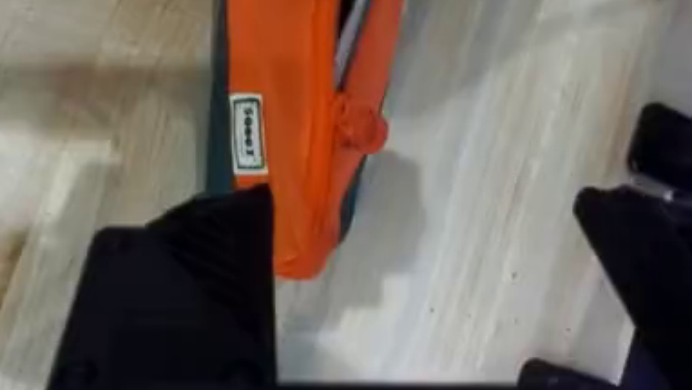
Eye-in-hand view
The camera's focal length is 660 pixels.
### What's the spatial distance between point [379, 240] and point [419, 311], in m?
Somewhere around 0.047 m.

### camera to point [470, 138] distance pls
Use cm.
I'd estimate 39.0 cm.

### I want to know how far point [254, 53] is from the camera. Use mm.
Maybe 282 mm.

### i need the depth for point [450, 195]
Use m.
I'd estimate 0.387 m.

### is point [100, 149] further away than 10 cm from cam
yes

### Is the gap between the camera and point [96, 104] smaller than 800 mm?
yes

